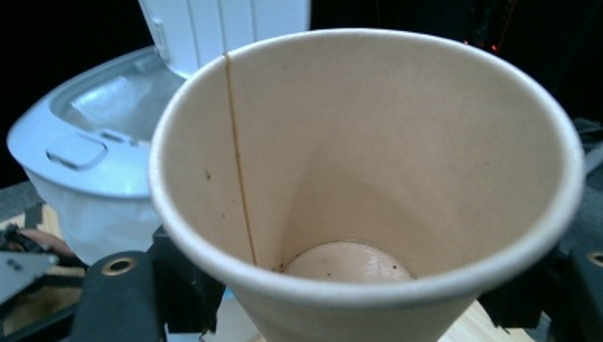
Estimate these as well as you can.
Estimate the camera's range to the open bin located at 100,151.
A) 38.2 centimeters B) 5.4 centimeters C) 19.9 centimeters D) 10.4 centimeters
C
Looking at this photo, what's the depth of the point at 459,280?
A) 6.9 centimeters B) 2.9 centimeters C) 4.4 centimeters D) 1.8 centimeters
C
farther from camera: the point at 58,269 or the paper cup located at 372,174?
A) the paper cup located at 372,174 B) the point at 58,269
B
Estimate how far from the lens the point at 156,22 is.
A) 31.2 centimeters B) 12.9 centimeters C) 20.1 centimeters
A
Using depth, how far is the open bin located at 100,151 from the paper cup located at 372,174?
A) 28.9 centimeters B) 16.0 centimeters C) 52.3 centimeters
B
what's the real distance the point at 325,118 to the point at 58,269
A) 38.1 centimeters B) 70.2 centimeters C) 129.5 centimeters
A
